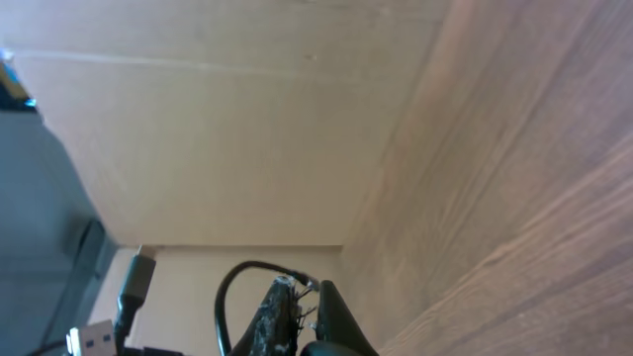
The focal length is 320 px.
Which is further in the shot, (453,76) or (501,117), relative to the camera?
(453,76)

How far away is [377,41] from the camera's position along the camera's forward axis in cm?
59.2

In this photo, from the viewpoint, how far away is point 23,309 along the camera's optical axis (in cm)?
255.8

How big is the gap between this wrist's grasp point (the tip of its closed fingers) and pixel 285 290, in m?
0.017

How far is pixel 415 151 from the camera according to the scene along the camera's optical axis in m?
0.663

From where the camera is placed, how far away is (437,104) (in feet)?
1.918

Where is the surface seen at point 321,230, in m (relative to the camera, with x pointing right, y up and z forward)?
(0.027, -0.180, 1.060)

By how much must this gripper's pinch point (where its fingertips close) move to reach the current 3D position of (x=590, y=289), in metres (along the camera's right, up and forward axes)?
(0.279, -0.079, 0.225)

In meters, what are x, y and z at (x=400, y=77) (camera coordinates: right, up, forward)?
(0.176, 0.202, 0.655)

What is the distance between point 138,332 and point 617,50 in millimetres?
1193

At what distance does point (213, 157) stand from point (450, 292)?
578 mm

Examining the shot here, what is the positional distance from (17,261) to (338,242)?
309.2 cm

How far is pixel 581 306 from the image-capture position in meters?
0.328

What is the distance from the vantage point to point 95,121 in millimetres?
664

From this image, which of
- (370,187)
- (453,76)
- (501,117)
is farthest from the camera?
(370,187)

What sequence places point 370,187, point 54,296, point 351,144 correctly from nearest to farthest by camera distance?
1. point 351,144
2. point 370,187
3. point 54,296

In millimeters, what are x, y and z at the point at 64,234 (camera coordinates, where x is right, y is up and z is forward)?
(-2157, -507, 2754)

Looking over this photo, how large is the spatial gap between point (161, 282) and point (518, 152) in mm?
1070

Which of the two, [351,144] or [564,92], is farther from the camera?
[351,144]

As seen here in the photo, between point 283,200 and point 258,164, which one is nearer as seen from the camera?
point 258,164

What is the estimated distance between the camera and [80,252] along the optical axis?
2831mm

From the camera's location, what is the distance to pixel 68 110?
0.639 metres

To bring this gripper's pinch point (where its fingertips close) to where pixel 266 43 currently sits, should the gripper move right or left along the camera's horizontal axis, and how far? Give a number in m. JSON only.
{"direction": "left", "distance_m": 0.084}

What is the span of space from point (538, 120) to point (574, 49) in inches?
3.13

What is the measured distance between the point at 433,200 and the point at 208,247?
0.825 metres

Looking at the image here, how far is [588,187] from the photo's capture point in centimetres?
32.1

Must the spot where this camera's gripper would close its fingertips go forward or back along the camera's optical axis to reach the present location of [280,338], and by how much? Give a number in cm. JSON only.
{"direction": "back", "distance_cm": 3.4}
